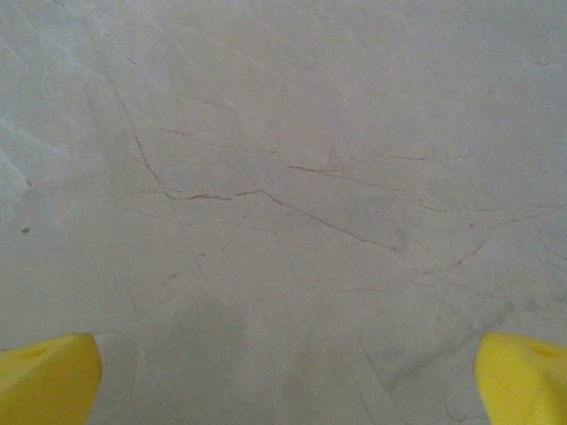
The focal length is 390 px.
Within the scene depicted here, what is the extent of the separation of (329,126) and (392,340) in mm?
90

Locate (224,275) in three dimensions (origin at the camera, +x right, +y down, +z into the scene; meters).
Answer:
(-0.021, 0.023, 0.139)

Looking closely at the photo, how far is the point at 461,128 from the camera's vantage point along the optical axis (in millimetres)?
181

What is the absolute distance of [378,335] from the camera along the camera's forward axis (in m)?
0.14

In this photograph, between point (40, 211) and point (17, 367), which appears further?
point (40, 211)

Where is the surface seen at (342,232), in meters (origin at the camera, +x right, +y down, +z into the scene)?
(0.024, 0.008, 0.153)

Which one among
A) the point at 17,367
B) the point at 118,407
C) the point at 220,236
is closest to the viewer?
the point at 17,367

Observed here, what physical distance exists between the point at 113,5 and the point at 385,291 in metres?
0.16

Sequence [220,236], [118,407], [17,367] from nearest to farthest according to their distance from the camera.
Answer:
1. [17,367]
2. [118,407]
3. [220,236]

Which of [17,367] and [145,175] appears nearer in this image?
[17,367]

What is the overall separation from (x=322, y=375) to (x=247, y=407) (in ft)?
0.09

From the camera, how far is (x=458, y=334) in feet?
0.49

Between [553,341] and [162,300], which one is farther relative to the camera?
[553,341]

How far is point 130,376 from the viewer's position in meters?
0.12

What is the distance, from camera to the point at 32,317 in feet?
0.40

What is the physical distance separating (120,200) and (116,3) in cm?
9.0

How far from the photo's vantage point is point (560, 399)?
0.07m

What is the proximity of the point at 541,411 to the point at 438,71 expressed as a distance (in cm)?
16.1

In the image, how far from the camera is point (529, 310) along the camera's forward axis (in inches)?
6.27

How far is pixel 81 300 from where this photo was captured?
0.13 metres

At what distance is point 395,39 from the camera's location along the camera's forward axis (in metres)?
0.19

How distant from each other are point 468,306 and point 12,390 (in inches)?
5.91

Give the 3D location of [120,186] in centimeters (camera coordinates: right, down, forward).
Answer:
(-6.0, -0.9, 14.1)
